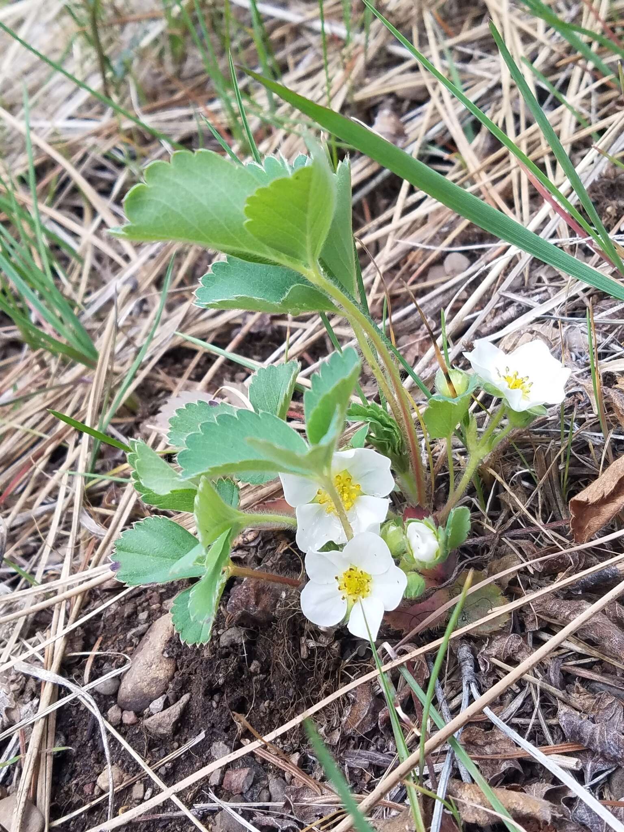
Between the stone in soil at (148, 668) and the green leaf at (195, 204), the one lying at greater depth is the stone in soil.
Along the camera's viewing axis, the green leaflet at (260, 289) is 16.7 cm out.
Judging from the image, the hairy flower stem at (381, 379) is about 4.6 cm long.
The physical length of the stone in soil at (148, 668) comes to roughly 2.0 cm.
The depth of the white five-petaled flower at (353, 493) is 16.1 cm.
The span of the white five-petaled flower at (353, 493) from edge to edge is 1.9 cm.
